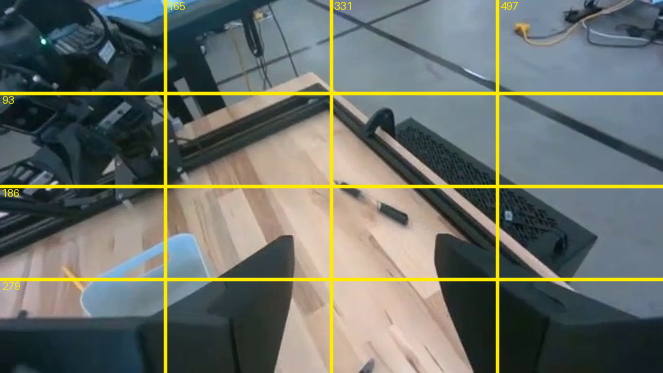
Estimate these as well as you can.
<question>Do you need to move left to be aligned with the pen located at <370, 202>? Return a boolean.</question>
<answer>False</answer>
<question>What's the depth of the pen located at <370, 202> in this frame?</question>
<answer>50.3cm.</answer>
